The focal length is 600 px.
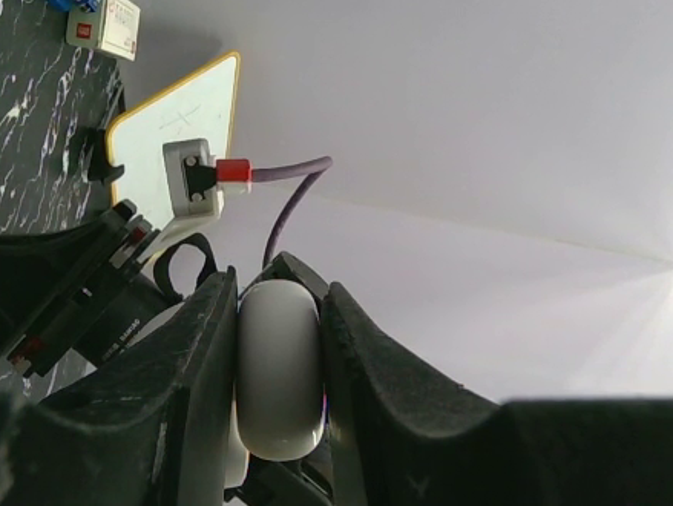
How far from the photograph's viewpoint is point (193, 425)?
8.3 centimetres

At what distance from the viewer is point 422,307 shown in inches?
38.50

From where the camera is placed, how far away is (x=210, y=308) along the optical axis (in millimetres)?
116

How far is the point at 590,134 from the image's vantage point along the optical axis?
805mm

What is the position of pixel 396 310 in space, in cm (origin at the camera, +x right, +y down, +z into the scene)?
(9.2, 8.9, 96.8)

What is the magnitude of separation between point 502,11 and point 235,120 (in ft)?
1.279

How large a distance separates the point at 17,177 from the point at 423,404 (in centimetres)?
46.4

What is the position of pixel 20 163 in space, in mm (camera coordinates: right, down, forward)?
(-249, -70, 449)

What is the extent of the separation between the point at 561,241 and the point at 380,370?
105.9 centimetres

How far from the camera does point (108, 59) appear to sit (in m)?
0.644

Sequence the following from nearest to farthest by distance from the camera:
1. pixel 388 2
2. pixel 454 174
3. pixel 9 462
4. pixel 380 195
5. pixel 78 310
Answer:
1. pixel 9 462
2. pixel 78 310
3. pixel 388 2
4. pixel 454 174
5. pixel 380 195

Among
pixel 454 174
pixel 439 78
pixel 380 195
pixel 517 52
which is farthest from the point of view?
pixel 380 195

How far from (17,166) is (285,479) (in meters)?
0.315

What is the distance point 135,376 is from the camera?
8.4cm

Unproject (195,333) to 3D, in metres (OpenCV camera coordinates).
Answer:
(-0.024, 0.014, 0.103)

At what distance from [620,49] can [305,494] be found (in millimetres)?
590

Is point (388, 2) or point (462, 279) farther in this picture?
point (462, 279)

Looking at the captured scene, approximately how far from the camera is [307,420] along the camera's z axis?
0.428ft

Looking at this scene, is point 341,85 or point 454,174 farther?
point 454,174

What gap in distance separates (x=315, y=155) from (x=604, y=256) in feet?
1.800

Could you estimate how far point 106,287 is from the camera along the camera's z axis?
30.5cm

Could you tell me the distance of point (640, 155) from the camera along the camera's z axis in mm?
838

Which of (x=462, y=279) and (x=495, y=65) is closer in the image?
(x=495, y=65)
